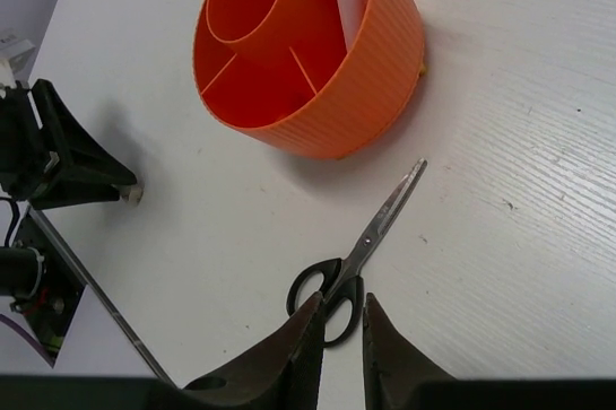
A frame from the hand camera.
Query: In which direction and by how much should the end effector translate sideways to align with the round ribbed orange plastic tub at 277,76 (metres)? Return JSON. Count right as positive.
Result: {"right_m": -0.050}
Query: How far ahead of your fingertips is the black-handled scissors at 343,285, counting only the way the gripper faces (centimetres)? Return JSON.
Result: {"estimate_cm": 11.0}
